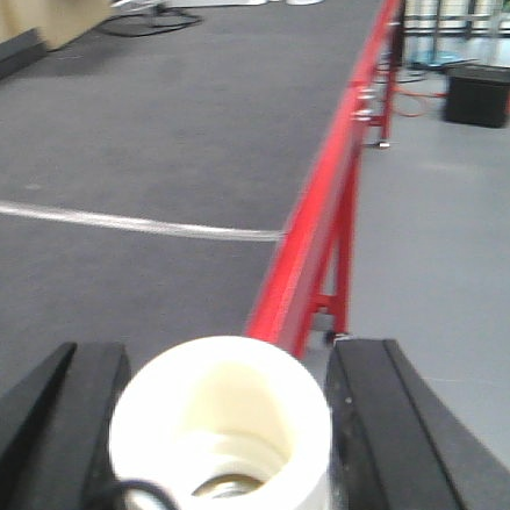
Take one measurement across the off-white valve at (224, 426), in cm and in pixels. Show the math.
Actual size ≈ 4.0 cm
Endpoints: (110, 426), (331, 426)
Apparent size = 331 − 110 = 221 px
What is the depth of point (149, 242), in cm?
71.8
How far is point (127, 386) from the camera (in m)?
0.110
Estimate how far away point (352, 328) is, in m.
2.217
